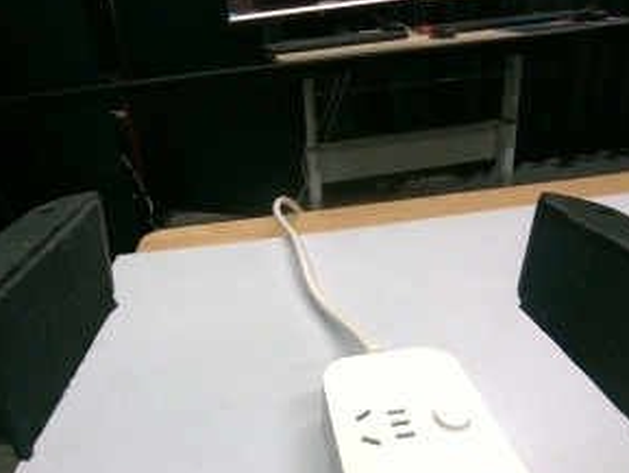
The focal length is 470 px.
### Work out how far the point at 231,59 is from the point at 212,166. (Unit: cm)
approximately 49 centimetres

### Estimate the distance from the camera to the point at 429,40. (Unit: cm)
approximately 144 centimetres

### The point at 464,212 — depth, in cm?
approximately 50 centimetres

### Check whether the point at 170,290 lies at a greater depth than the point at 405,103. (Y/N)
N

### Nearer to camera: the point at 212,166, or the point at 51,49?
the point at 51,49

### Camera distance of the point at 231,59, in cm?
approximately 189 centimetres

